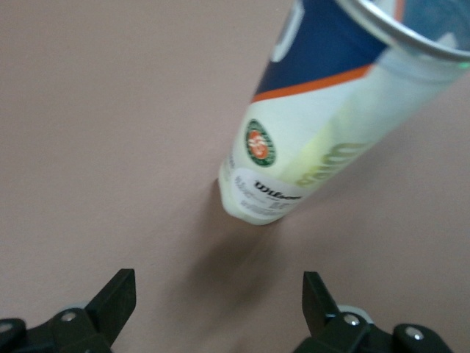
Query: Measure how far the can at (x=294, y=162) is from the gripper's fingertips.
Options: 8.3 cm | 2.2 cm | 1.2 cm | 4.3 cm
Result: 8.3 cm
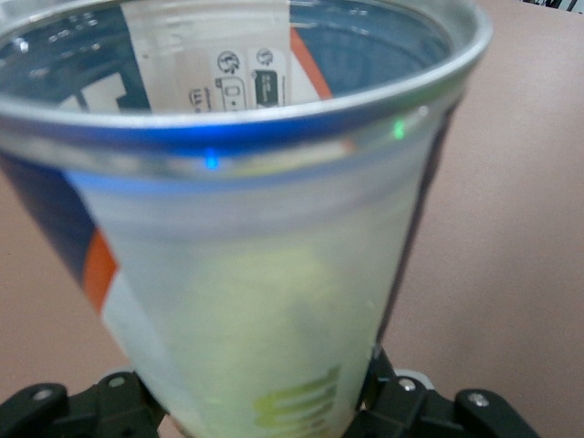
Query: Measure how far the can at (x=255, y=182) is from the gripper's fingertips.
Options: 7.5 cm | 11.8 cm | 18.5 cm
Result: 11.8 cm
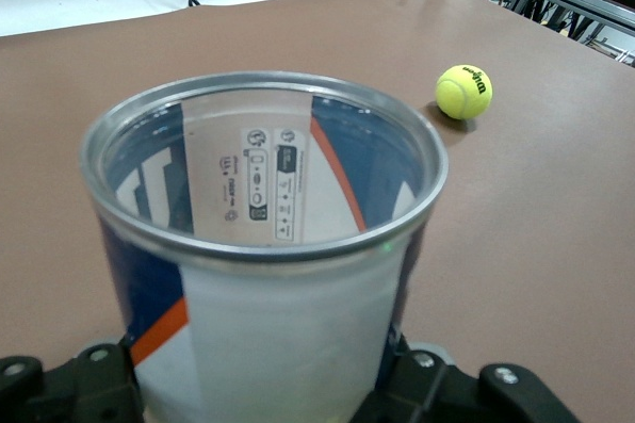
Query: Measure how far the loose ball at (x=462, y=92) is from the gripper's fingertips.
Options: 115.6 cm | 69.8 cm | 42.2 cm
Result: 42.2 cm
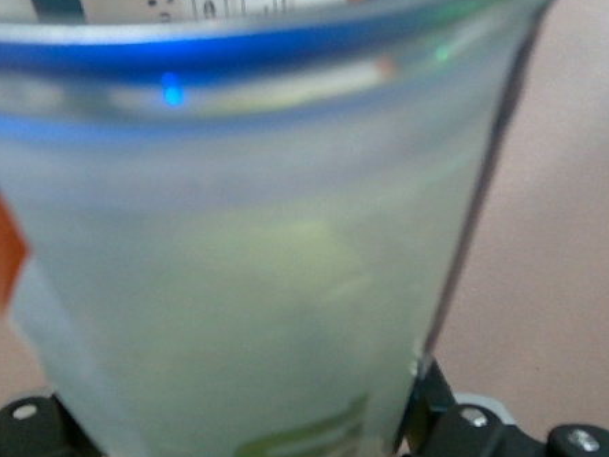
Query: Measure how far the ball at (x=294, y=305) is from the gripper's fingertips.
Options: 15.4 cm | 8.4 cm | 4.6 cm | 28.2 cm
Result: 8.4 cm
